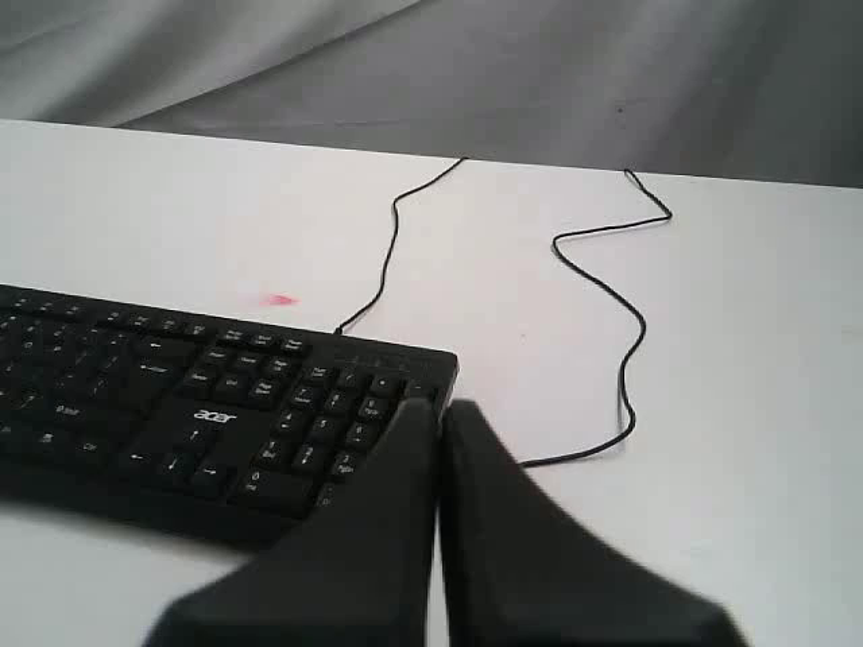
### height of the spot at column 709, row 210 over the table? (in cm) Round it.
0

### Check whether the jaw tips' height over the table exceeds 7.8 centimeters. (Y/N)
Y

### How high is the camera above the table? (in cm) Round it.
26

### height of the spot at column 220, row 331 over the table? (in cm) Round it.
3

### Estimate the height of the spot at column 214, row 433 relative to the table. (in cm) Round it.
3

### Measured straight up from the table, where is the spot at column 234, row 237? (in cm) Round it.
0

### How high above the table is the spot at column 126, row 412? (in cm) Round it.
3

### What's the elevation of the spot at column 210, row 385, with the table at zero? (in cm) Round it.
3

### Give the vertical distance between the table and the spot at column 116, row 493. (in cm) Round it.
2

